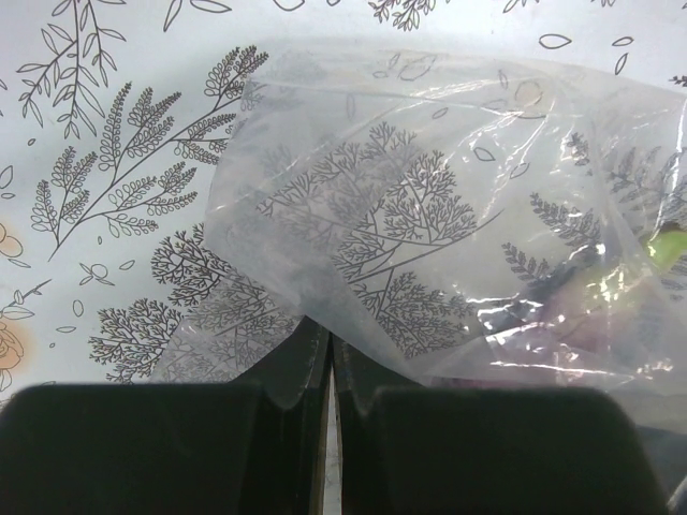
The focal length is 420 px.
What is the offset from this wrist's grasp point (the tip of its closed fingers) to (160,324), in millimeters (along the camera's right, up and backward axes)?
(-64, -5, -7)

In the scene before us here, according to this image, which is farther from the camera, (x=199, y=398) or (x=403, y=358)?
(x=403, y=358)

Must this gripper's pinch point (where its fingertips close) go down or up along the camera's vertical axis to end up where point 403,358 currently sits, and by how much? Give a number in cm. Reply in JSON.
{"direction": "down", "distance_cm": 1.9}

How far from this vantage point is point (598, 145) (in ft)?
0.399

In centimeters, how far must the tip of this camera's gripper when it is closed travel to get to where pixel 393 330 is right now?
2.5

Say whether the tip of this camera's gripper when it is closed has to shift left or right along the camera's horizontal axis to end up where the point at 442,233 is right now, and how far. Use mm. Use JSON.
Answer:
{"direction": "right", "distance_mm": 36}

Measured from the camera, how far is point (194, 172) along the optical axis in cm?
12.9

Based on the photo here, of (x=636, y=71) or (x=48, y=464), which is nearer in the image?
(x=48, y=464)

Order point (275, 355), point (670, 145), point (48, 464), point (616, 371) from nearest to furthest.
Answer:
point (48, 464) < point (275, 355) < point (670, 145) < point (616, 371)

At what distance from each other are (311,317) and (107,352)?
0.092 m

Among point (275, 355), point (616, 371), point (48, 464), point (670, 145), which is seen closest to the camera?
point (48, 464)

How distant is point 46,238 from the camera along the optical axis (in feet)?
0.461

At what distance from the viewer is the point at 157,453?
3.0cm

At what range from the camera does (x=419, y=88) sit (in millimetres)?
116

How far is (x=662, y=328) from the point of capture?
150 millimetres

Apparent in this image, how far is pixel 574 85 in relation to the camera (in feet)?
0.376

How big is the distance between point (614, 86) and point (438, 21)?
0.172ft

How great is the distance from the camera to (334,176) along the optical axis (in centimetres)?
12.9

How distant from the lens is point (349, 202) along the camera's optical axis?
13.2cm

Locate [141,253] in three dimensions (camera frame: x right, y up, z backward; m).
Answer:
(-0.066, 0.003, -0.142)

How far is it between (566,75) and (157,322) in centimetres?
15.4

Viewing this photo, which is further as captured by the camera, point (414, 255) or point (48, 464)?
point (414, 255)

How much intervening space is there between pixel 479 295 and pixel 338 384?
8.5cm

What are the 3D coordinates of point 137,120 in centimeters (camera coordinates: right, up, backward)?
(-5.8, 4.1, -12.2)

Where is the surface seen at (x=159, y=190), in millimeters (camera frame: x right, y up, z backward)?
(-55, 22, -132)

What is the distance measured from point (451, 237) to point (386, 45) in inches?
2.40

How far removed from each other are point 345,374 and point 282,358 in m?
0.016
